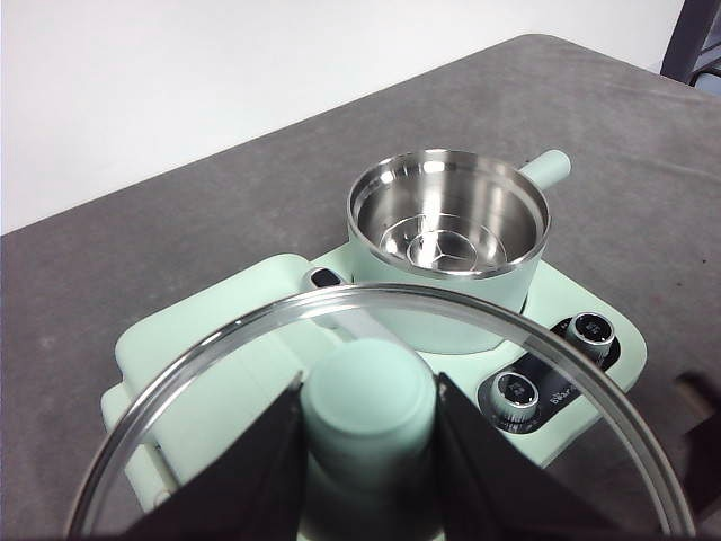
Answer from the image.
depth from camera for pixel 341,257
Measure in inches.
18.2 in

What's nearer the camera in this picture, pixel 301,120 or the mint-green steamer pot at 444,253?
the mint-green steamer pot at 444,253

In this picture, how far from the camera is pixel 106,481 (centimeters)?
14.7 cm

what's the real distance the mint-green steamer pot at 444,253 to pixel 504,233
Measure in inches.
2.1 in

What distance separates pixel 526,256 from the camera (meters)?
0.355 m

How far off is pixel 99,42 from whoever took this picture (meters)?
0.557 m

